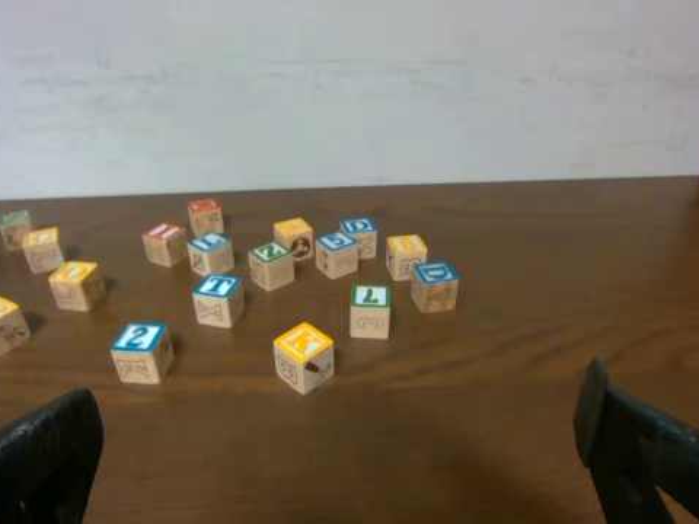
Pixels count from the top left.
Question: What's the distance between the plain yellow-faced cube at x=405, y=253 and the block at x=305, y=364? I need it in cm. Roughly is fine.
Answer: 16 cm.

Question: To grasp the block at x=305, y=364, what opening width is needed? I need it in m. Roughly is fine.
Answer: 0.05 m.

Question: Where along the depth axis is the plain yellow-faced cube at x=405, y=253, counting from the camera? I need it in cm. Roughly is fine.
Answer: 42 cm.

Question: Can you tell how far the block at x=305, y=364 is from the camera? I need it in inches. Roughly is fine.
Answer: 12 in.

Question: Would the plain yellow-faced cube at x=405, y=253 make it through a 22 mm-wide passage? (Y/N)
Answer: N.

